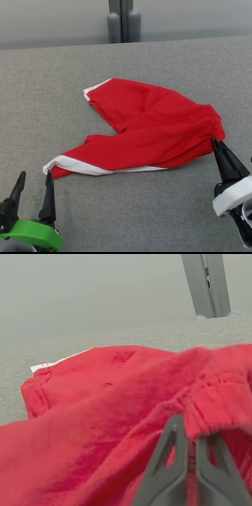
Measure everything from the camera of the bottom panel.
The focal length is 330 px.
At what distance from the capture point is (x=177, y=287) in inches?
26.40

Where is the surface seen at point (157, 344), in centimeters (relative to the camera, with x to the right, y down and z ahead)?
(3.4, -3.7, 35.4)

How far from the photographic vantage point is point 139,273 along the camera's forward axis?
26.90 inches

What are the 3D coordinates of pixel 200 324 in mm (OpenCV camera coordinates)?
(85, -63, 372)

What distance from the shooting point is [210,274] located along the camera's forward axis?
2.077 feet

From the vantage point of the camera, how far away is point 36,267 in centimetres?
76.3

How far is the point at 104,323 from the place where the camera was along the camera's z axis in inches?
30.87

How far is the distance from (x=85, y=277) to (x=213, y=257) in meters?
0.273

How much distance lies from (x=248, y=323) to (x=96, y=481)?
0.836 feet

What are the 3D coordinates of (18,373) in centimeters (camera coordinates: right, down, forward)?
(-12.1, -0.7, 40.5)

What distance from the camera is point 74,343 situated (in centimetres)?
43.8

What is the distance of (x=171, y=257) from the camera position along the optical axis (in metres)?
0.640

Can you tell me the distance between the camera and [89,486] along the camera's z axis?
15.7cm

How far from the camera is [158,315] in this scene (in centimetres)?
72.2

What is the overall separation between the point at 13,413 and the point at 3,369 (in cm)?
12.5
